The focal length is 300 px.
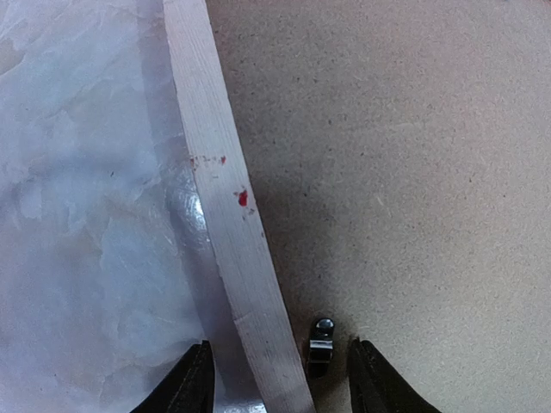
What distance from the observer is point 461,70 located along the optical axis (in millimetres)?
111

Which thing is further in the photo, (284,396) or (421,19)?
(421,19)

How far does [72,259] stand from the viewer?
0.312ft

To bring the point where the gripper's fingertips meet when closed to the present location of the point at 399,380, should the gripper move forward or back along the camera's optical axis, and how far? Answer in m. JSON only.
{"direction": "back", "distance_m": 0.029}

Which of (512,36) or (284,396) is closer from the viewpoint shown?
(284,396)

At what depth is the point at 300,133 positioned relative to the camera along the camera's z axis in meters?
0.101

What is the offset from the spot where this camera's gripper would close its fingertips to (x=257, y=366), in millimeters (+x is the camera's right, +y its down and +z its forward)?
(-7, -3, -12)

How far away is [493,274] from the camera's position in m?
0.107

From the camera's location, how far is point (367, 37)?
0.352 ft

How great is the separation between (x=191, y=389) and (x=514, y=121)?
17.3cm

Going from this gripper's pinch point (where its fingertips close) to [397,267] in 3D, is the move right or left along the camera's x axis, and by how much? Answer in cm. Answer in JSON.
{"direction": "right", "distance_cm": 4.2}

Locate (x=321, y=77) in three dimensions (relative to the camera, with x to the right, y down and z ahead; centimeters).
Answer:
(1.7, -4.8, 10.5)

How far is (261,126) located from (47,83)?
96 mm

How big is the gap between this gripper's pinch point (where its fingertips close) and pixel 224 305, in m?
0.026

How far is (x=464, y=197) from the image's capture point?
0.351 ft

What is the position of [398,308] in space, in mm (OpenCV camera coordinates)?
(45, 37, 101)

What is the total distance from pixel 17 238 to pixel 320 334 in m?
0.124

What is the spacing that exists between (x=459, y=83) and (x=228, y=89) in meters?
0.099

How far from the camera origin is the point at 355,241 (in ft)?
0.333

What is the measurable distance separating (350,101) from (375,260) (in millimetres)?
58

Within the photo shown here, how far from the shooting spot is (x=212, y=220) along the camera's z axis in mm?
83

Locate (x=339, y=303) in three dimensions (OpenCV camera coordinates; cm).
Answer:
(2.2, 3.3, 9.9)

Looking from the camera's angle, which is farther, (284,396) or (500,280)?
(500,280)

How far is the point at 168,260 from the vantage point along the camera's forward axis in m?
0.100

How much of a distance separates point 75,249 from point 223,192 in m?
0.064
